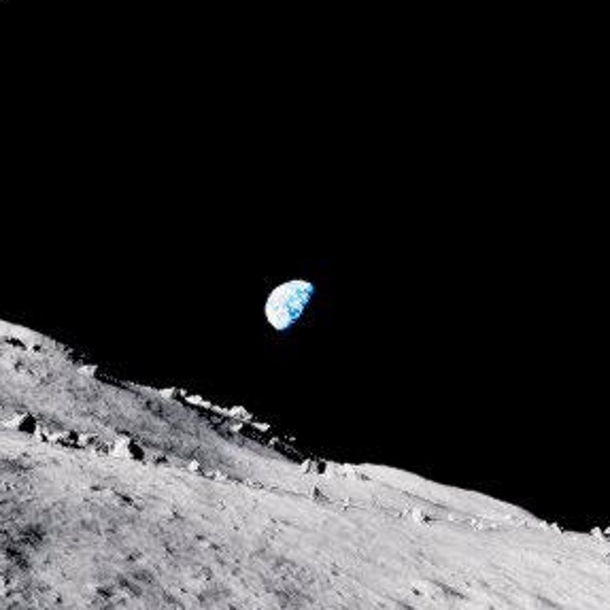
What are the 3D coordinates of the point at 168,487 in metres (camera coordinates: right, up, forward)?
(-5.04, -7.20, 26.36)

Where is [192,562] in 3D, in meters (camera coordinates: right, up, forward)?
(-2.39, -5.77, 15.03)

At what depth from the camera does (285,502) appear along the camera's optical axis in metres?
29.3

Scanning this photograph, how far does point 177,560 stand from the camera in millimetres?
14893

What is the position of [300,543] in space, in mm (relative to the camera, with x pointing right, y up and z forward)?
(-21, -7424, 20577)

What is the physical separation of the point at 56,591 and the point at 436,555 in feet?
49.6

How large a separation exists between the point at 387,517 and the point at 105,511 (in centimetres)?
1532

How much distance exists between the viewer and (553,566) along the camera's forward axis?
23099 mm

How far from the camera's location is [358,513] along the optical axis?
2989 centimetres

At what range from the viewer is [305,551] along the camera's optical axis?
19.4 meters

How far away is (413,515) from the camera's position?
3056 cm

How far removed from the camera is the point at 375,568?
62.6 ft

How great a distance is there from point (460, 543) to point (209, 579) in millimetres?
14242

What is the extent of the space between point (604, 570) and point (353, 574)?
36.6 feet

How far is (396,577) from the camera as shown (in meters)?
18.5

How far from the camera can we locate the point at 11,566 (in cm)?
1117
